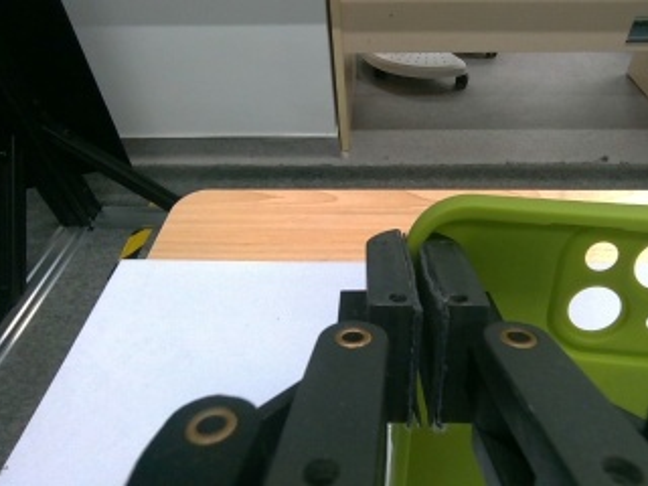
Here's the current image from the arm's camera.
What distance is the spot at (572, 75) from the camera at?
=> 1703 millimetres or so.
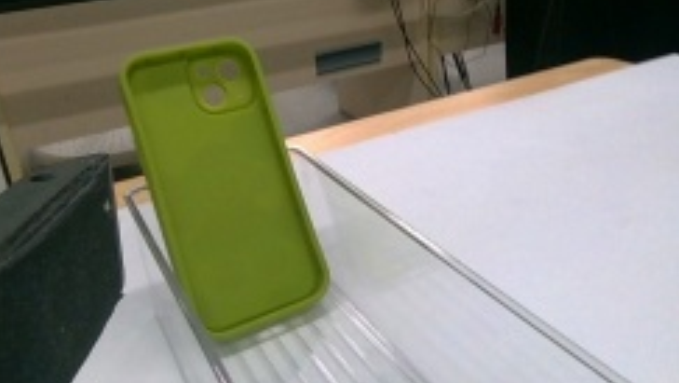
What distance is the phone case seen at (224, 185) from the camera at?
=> 323 millimetres or so.
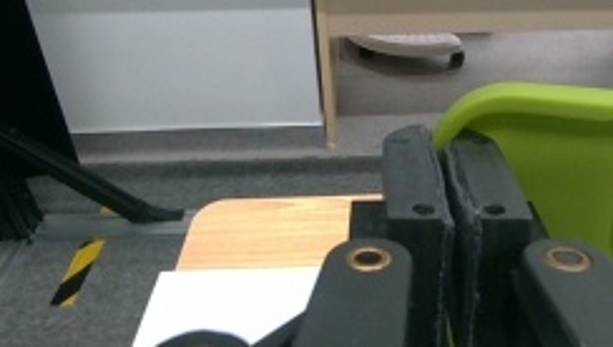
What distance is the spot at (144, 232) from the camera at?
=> 1383 millimetres or so.
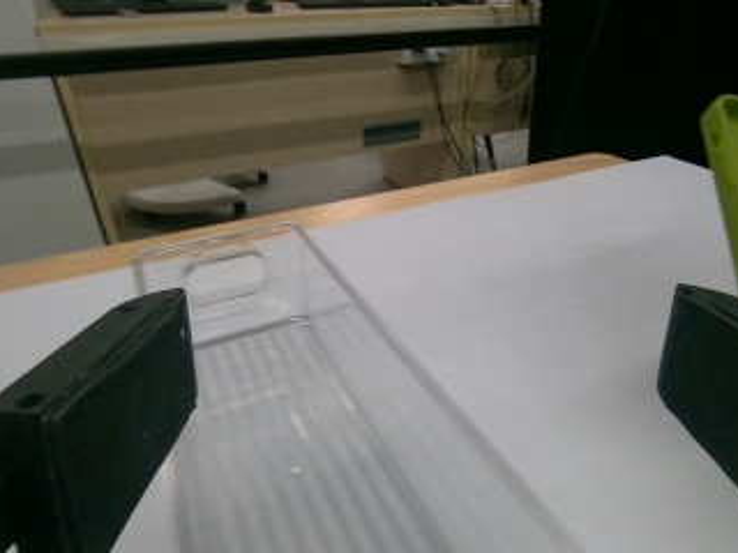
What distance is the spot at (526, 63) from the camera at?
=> 1724 millimetres or so.
